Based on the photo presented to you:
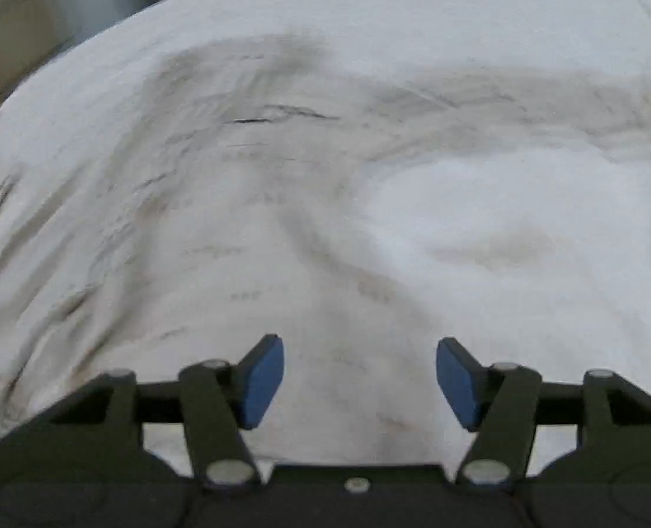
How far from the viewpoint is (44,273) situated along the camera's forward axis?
0.38m

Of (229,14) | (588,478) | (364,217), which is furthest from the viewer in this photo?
(229,14)

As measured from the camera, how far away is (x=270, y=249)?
32.5cm

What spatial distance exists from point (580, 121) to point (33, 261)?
572 mm

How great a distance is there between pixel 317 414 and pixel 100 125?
1.830 feet

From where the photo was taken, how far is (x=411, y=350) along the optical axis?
0.812 feet

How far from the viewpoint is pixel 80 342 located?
1.022ft

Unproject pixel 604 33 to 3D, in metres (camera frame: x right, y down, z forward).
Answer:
(0.377, -0.317, 0.447)

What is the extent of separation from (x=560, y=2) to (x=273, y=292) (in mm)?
647

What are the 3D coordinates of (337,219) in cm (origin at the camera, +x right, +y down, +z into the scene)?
(0.9, -3.3, 33.1)

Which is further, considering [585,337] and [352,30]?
[352,30]

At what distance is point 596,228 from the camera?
0.27 meters

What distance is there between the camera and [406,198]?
329 millimetres

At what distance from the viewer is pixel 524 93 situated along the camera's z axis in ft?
1.27

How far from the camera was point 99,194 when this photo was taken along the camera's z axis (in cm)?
44.1

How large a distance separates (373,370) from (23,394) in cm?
28.2

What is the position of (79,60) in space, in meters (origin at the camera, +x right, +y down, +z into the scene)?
(-0.672, -0.532, 0.943)

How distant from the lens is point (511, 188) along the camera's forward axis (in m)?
0.31

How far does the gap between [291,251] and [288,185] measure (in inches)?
3.08

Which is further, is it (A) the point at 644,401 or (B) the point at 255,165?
(B) the point at 255,165

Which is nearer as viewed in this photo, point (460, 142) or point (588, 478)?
point (588, 478)

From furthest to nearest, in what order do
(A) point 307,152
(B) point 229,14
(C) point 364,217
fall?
(B) point 229,14 > (A) point 307,152 > (C) point 364,217

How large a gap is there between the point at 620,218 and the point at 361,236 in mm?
197
